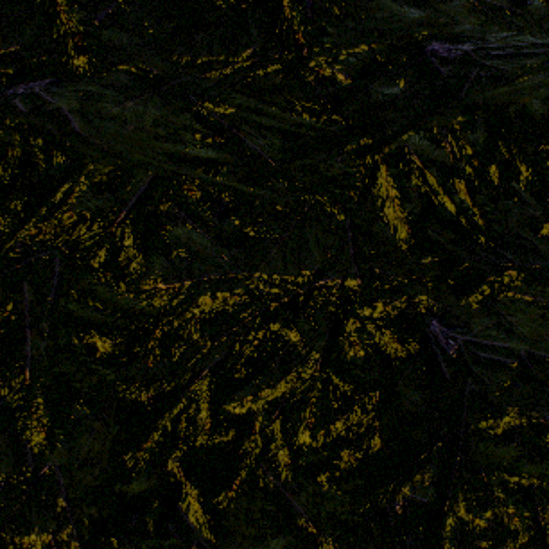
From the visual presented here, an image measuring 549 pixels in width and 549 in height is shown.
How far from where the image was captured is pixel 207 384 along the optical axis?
5.29ft

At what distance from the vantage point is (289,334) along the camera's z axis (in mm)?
1649

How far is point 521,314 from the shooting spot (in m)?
1.62

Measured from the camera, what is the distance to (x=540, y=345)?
1494 mm

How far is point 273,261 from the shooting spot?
5.76ft

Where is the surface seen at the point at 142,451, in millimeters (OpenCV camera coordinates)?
(-338, 459, 1563)

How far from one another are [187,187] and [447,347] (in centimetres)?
103

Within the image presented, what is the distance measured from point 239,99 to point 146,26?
0.51m

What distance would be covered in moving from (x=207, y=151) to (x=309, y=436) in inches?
34.7

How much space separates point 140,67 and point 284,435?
1.14 metres

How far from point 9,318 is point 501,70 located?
4.02 feet

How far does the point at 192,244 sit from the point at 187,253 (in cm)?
3

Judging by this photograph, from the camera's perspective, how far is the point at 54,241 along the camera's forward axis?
167 centimetres

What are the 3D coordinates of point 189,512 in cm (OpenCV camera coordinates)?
(-23, 67, 169)

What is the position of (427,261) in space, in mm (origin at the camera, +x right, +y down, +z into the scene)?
(471, -44, 1710)

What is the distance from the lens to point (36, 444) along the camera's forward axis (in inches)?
49.3

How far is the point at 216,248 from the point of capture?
66.9 inches

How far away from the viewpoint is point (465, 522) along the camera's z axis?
1129 mm
